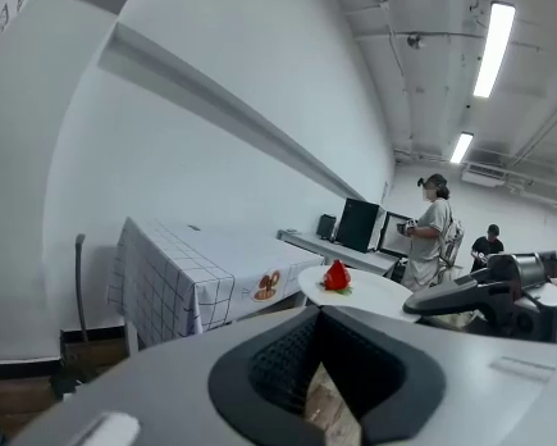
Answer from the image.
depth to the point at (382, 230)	1.84 meters
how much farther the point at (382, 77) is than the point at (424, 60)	0.48 meters
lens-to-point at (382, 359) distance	0.06 meters
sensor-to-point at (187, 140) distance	0.94 meters
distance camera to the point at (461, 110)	1.96 meters
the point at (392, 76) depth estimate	1.89 meters
